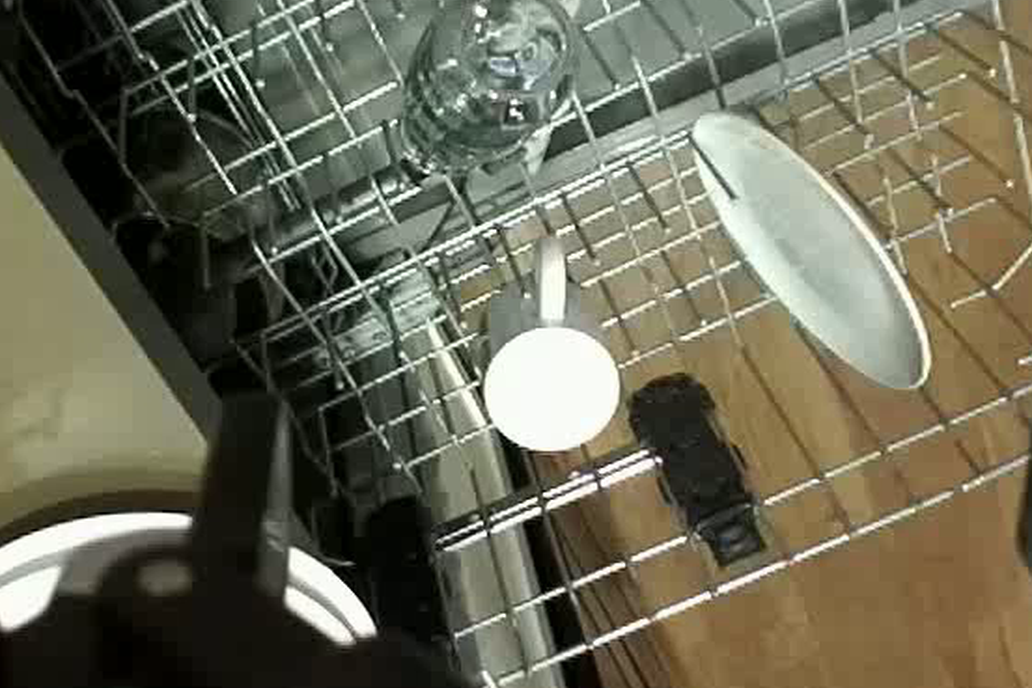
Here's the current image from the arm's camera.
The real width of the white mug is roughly 0.075 m.
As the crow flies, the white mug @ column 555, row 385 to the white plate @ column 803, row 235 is 0.171 m.
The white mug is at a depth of 0.819 m.
